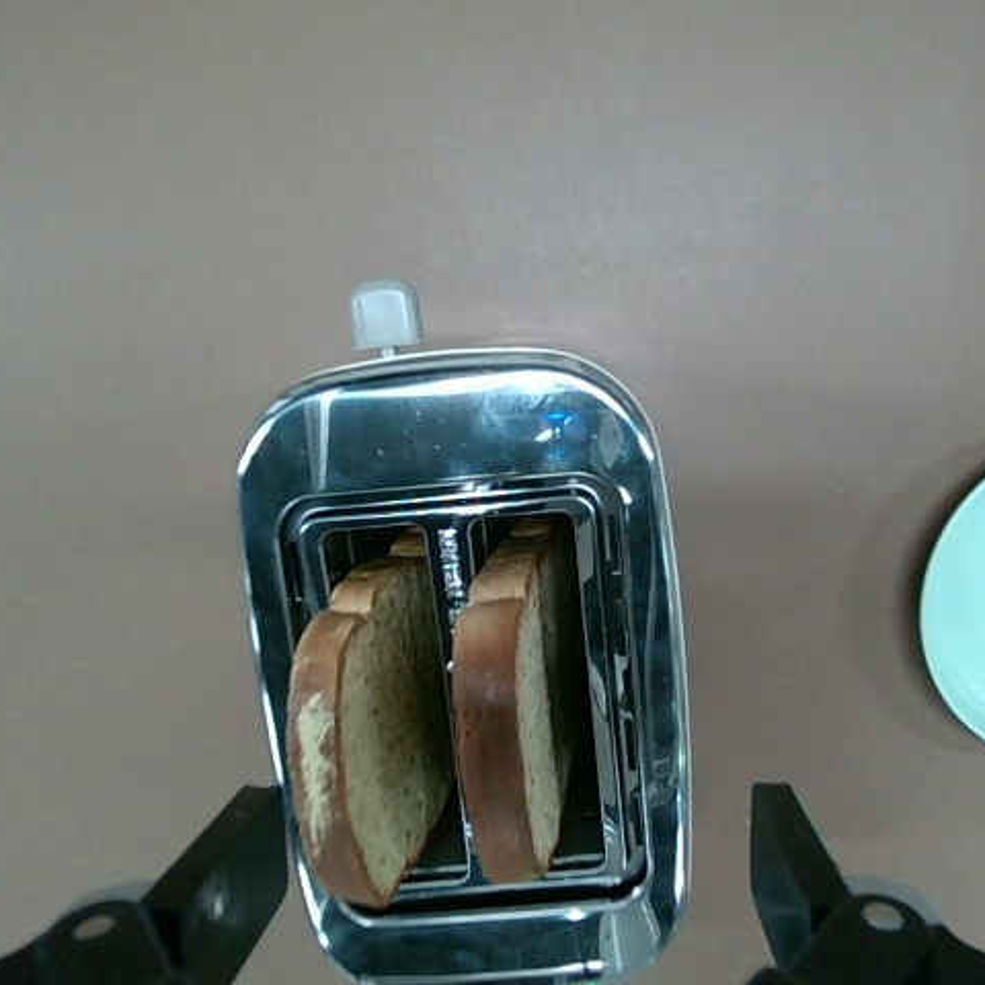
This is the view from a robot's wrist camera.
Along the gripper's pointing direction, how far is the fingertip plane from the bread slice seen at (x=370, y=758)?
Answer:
Around 9.2cm
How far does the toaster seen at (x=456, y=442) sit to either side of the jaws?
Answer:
Left: 2.8cm
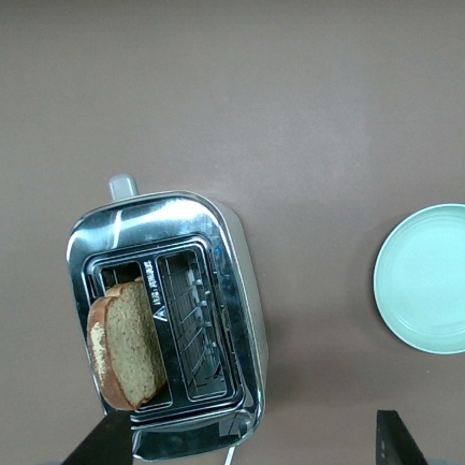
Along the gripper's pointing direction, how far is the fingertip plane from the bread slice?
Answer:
Around 18.8cm
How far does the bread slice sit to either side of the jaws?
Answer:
Left: 12.3cm
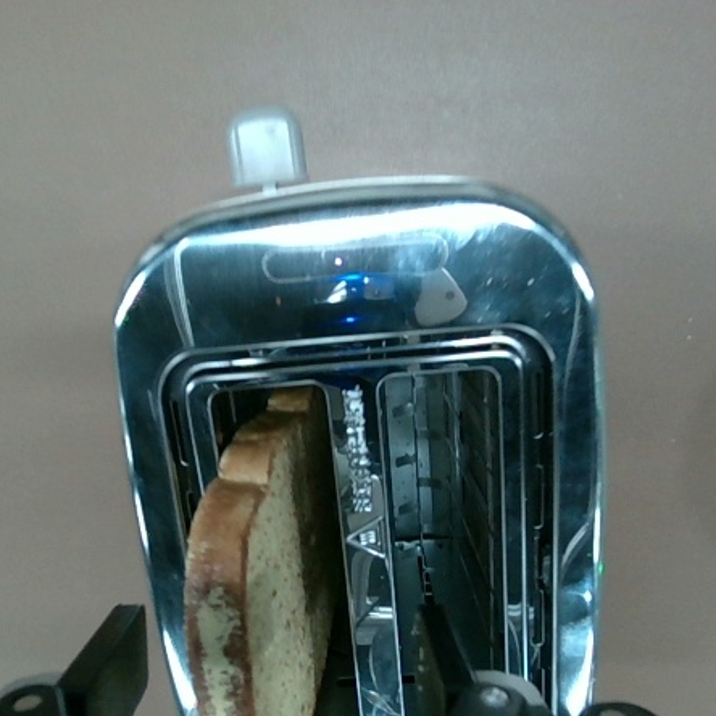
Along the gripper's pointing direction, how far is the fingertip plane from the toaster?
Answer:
Around 2.2cm
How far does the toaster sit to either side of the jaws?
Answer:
Right: 4.2cm
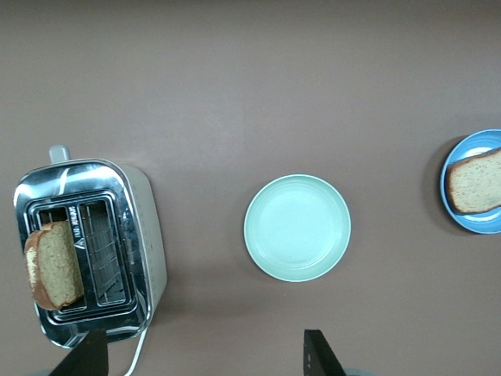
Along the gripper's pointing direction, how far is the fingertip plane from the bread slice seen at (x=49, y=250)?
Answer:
Around 24.5cm
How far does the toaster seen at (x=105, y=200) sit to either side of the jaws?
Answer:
Left: 14.7cm
